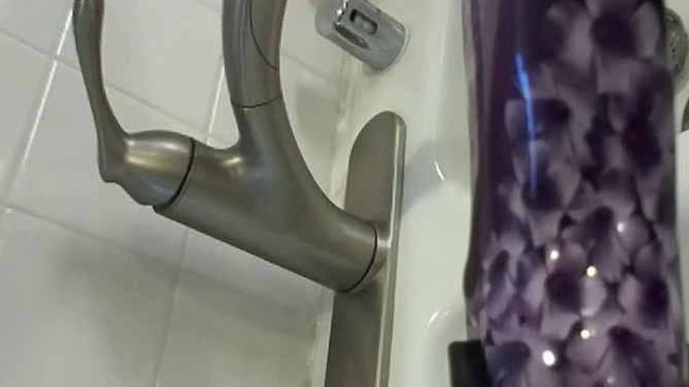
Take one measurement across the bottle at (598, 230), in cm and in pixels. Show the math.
Real size ≈ 3.8 cm
Opposite edges: (471, 237), (676, 226)
Apparent size = √((676 − 471)² + (237 − 226)²) = 205 px
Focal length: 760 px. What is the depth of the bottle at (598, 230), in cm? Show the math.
Depth = focal length × real size ÷ apparent size = 760 × 3.8 ÷ 205 = 14.1 cm
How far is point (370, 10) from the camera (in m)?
0.597
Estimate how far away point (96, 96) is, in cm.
40.7
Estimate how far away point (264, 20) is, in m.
0.405
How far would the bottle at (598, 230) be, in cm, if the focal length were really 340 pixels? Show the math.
Depth = focal length × real size ÷ apparent size = 340 × 3.8 ÷ 205 = 6.3 cm
